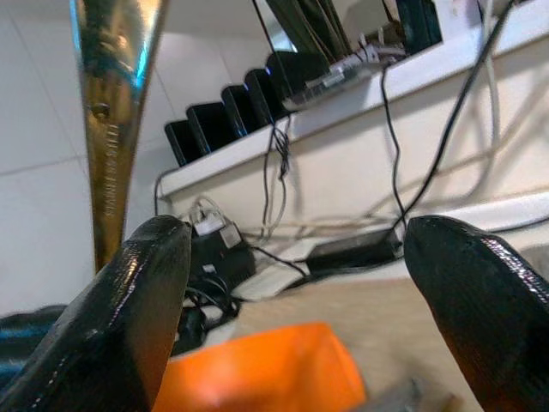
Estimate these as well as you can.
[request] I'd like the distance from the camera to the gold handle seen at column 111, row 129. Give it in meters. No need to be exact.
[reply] ~0.08 meters.
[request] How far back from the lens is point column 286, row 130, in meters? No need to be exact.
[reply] ~0.52 meters.
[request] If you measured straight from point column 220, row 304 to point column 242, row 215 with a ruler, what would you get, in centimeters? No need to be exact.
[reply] ~20 centimeters.
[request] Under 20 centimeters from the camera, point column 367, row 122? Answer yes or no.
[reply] No.
